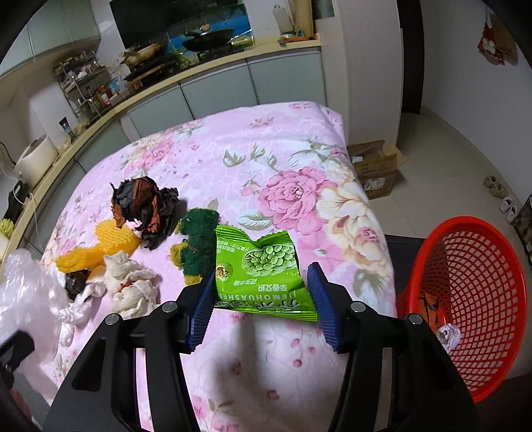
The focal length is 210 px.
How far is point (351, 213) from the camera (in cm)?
17.3
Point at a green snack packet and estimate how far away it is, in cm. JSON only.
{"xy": [257, 275], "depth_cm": 9.6}
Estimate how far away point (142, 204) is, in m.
0.19
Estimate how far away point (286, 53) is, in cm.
76.4
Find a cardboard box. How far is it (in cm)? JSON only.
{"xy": [375, 170], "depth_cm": 85.5}
